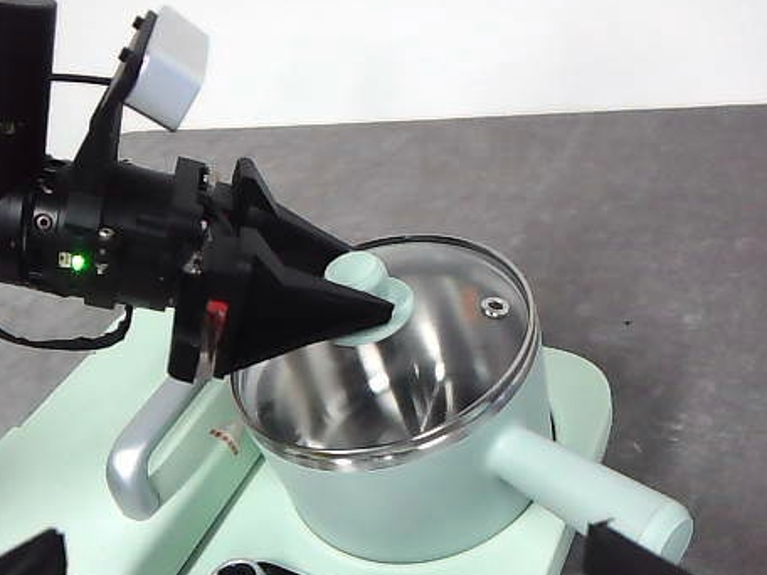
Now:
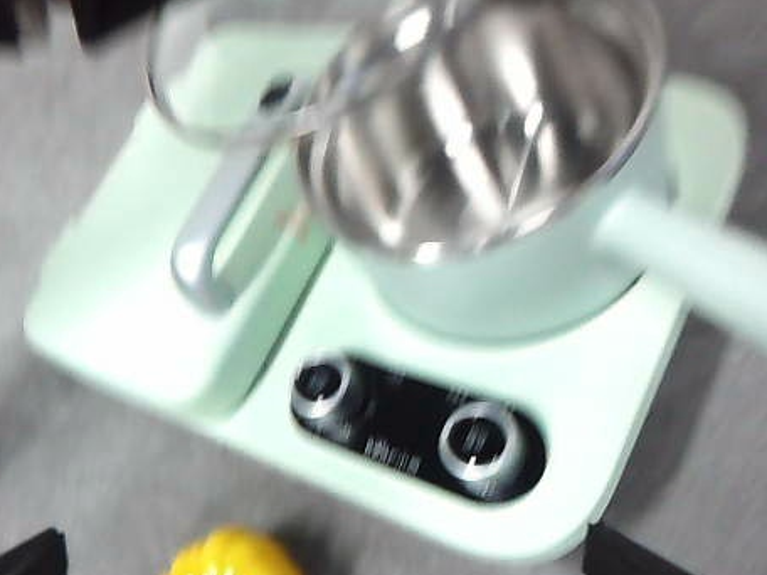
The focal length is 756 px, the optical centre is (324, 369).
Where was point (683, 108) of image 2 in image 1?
[560, 367]
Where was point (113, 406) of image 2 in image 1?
out of view
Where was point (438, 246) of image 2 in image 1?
[352, 458]
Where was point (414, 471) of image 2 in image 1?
out of view
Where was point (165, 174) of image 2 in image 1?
[112, 389]
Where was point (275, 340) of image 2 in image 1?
[194, 547]
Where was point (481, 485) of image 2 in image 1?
out of view
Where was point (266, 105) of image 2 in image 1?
hidden
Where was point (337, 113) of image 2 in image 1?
hidden
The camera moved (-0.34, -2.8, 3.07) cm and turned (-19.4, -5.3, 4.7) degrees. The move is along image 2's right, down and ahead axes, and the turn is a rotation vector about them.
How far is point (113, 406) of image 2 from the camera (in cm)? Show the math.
Same point in image 1: out of view, so can't triangulate
Estimated depth ≈ 52.6 cm
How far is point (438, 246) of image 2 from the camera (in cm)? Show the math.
Same point in image 1: (352, 458)
Lens distortion: small
Without the rotation = (352, 458) rotated by (19.4, 5.3, -4.7) degrees = (421, 193)
Shift in y = 193 - 246 = -53 px
Pixels from centre = 193 - 369 = -176 px
Depth = (focal length * move down - pixels from centre * move ahead) / shift = (756 * (-2.8) - (-176) * 3.07) / (-53) = (-2116.8 - (-540.32)) / (-53) = -1576.48 / (-53) = 29.7 cm
